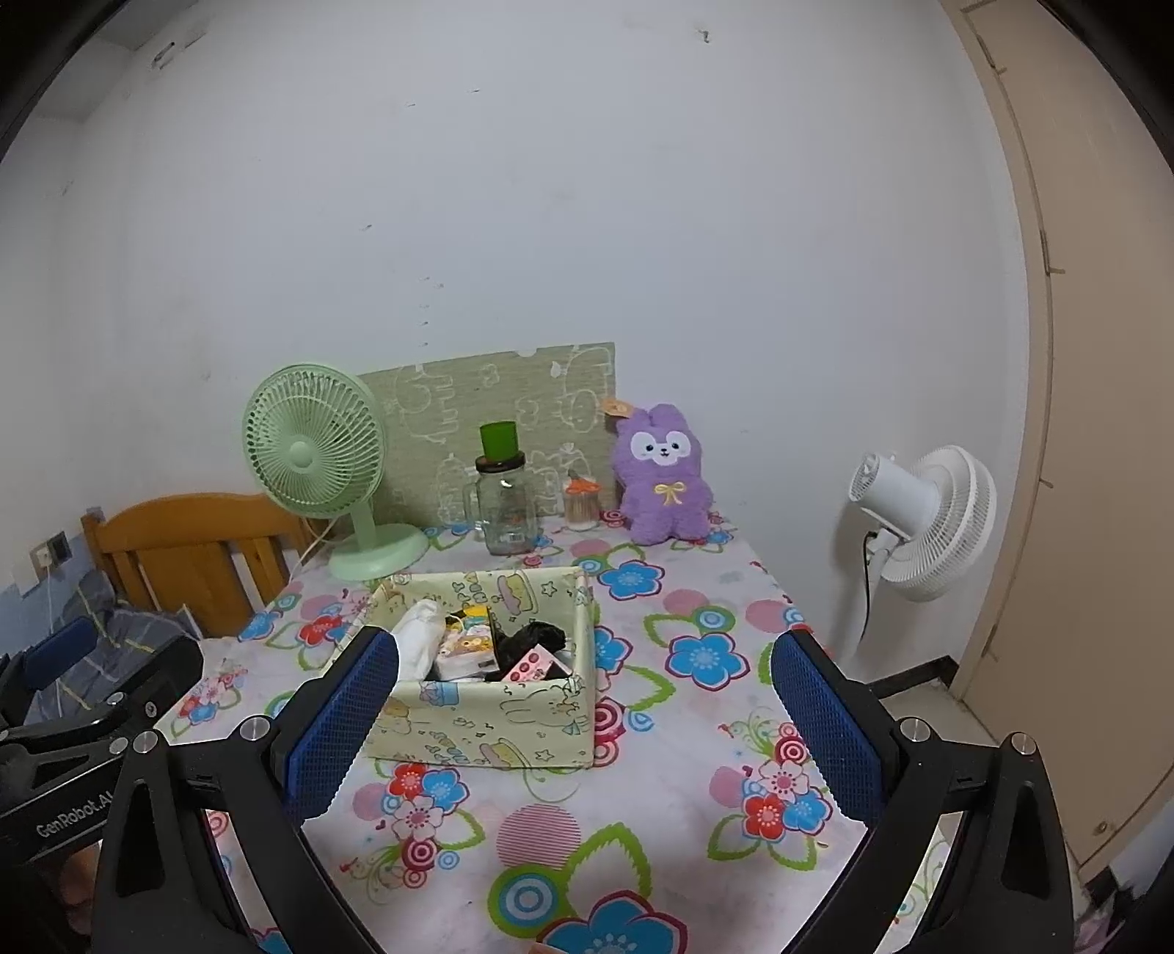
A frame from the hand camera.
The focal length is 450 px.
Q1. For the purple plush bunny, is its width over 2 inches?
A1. yes

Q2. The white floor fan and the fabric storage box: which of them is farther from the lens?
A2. white floor fan

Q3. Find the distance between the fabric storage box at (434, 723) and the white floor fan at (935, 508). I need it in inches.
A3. 30.7

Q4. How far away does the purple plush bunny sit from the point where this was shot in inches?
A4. 25.6

